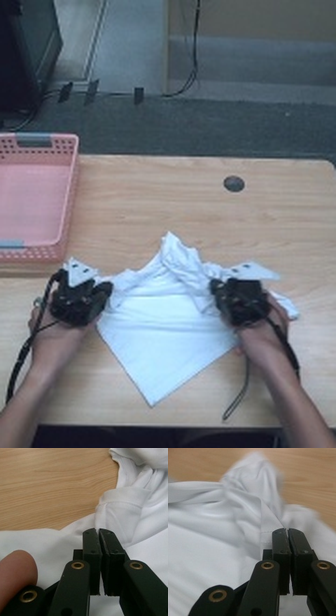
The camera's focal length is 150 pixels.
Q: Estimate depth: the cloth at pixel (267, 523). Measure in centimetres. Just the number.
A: 14.7
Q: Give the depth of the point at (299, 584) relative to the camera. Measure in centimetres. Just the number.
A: 7.4
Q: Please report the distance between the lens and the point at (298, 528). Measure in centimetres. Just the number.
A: 15.3
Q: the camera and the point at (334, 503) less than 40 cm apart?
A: Yes
